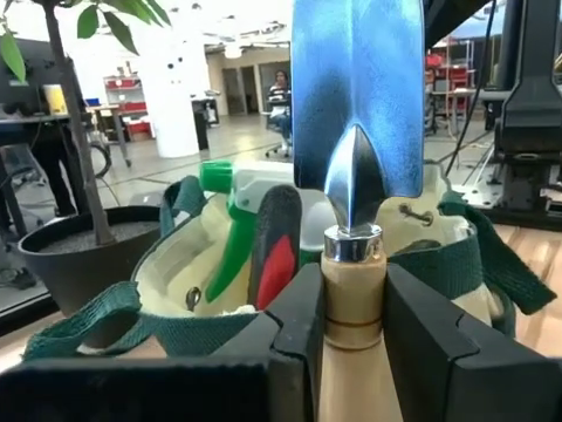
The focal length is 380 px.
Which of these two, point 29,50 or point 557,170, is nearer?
point 557,170

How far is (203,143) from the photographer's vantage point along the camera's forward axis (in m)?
6.34

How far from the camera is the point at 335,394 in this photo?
0.10m

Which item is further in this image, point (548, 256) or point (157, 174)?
point (157, 174)

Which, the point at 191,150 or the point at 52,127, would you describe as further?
the point at 191,150

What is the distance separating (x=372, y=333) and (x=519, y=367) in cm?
5.4

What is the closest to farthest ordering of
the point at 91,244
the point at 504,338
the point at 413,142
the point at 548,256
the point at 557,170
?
the point at 504,338 < the point at 413,142 < the point at 91,244 < the point at 548,256 < the point at 557,170

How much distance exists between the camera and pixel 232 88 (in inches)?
246.48

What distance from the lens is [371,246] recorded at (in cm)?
9.0

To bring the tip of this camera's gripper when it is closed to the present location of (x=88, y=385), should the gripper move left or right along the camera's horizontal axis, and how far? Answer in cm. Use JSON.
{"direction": "left", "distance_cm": 3.9}

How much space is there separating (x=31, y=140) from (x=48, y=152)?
0.959 ft

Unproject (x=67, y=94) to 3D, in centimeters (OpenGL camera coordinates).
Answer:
(-16.5, 9.0, -31.1)

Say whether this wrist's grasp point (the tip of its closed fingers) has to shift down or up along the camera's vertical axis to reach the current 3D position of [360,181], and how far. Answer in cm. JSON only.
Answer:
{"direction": "up", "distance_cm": 2.7}

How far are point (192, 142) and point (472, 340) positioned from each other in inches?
249.35

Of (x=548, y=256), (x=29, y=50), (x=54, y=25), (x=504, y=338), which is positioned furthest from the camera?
(x=29, y=50)

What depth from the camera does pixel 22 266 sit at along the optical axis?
278.2cm

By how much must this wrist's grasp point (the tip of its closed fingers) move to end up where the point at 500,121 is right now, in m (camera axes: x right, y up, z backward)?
(0.257, 0.134, -0.347)

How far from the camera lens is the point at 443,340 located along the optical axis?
0.06m

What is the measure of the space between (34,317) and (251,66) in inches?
243.45

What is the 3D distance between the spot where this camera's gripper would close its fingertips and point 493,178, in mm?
585

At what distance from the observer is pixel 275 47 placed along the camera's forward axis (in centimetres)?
595.3

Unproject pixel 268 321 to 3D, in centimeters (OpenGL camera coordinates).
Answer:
(-0.2, -2.1, -7.1)

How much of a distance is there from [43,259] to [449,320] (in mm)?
309

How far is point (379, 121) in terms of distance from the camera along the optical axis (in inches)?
3.49

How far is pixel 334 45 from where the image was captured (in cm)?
9.0

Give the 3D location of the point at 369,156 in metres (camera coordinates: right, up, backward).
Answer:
(0.021, 0.013, -0.089)

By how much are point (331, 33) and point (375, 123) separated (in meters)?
0.02
